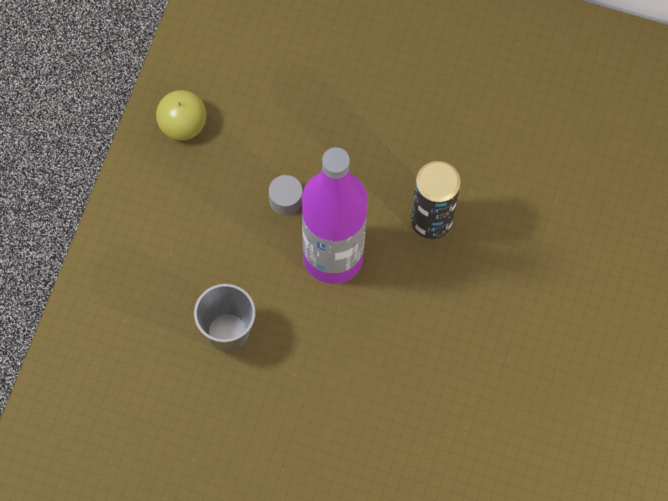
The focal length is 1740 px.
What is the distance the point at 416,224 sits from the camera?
2181 mm

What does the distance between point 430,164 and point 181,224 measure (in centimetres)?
33.7

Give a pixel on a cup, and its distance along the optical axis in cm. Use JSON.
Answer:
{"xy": [225, 316], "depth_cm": 216.2}

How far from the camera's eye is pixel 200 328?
81.91 inches

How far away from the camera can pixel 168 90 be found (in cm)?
227.5

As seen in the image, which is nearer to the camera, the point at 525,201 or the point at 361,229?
the point at 361,229

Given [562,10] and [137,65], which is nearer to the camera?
[562,10]

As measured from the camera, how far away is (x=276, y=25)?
2.311m

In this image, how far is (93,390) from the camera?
2.132 meters

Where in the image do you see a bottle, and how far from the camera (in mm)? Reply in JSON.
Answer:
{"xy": [334, 220], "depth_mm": 1998}

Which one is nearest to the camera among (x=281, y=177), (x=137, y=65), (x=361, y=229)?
(x=361, y=229)

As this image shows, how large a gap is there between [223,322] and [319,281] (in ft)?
0.431

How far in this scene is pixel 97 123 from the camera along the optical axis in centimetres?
317.3

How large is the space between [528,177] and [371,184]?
0.202 metres

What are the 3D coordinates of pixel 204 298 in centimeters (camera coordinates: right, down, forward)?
(-15.6, 5.8, 210.3)

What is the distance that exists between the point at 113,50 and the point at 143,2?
0.373 ft

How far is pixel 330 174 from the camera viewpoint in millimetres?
1917

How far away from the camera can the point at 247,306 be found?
2112 millimetres

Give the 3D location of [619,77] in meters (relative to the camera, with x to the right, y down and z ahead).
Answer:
(0.374, -0.228, 2.289)
